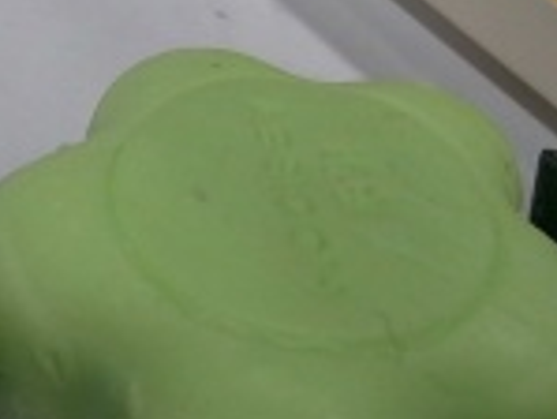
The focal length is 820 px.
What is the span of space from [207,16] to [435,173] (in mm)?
84

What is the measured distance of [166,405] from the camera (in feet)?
0.21

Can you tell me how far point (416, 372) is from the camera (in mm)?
68

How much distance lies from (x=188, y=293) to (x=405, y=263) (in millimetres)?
19

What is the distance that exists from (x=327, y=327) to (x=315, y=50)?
93 millimetres

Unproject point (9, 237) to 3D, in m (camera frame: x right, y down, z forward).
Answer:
(-0.025, 0.003, 0.072)

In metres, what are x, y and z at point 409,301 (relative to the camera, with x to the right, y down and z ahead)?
(0.011, 0.008, 0.071)

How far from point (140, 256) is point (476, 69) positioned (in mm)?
102

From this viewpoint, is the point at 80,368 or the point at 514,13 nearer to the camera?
the point at 80,368

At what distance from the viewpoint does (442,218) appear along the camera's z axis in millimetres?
77

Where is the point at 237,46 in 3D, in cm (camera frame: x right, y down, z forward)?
(-0.8, -3.0, 15.1)

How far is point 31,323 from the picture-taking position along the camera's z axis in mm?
69

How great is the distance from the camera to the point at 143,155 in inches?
3.06

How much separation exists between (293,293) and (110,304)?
0.01 meters

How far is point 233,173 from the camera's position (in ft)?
0.25

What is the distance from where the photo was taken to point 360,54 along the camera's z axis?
0.502 ft

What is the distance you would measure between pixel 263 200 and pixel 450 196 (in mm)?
18

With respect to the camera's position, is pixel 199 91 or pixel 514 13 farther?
pixel 514 13

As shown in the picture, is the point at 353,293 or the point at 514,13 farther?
the point at 514,13

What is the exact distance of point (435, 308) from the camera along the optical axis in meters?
0.07

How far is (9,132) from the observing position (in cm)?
13.7
